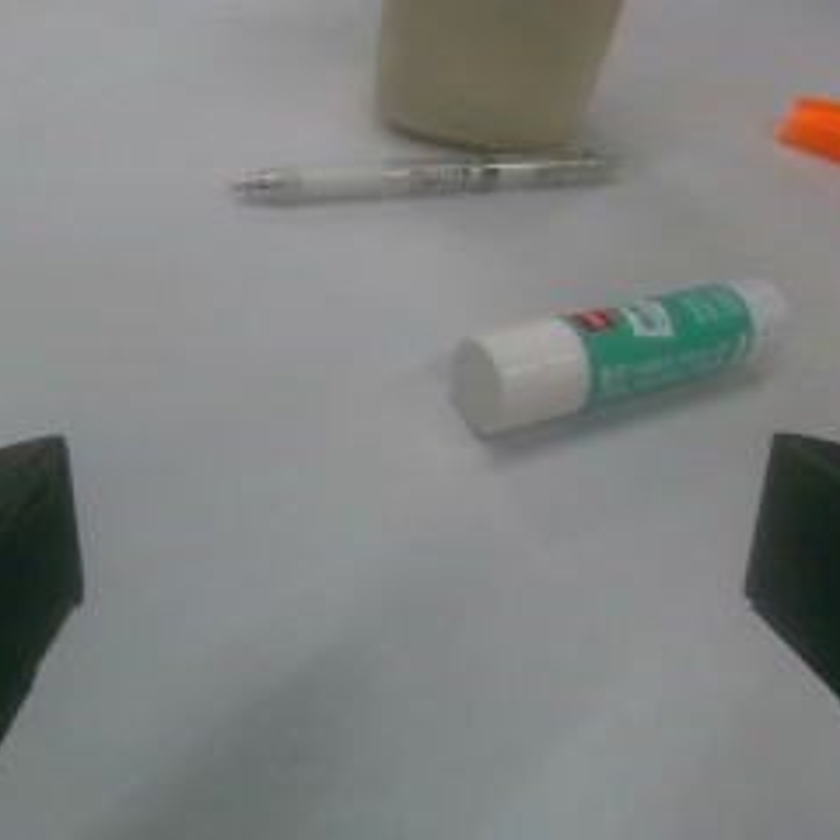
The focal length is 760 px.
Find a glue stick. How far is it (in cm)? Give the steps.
Position in the image: (547, 369)
Opposite edges: (609, 310), (631, 395)
Span in pixels = sqrt((631 - 609)^2 + (395 - 310)^2) = 88 px
Physical span ≈ 2.3 cm
Depth = focal length * physical span / span in pixels = 760 * 2.3 / 88 = 19.9 cm
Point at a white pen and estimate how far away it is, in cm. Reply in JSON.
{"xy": [428, 176], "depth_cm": 26.9}
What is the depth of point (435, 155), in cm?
29.3
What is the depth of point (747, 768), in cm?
14.9
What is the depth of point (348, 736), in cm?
14.5
